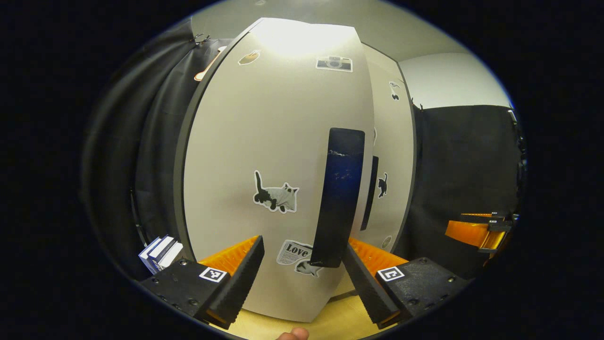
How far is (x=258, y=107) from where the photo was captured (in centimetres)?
15.1

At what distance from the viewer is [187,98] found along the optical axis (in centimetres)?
40.5

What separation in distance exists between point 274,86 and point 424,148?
2.655ft

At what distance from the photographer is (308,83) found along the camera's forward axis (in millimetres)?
144

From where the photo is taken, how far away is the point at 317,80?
0.143 m

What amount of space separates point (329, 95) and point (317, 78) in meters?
0.031

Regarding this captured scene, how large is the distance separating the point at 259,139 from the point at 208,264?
0.463 feet

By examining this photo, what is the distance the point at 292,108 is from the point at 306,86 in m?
0.036

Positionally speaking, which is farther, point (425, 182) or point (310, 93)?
point (425, 182)

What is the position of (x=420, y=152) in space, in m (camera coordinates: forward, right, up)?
(0.606, 0.624, 0.120)

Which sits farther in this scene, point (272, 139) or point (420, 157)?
point (420, 157)

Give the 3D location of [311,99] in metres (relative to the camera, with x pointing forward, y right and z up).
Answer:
(0.145, 0.011, 0.088)

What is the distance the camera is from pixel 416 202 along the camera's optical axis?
22.93 inches

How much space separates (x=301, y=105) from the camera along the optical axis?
0.146 metres

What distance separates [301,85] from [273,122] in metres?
0.060

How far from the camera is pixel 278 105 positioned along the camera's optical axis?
14.9 centimetres

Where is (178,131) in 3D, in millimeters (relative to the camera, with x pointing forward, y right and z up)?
(413, -470, 177)

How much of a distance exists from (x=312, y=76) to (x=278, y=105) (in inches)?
2.32

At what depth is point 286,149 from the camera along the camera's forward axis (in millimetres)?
150

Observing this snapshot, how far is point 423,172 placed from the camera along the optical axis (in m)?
0.575
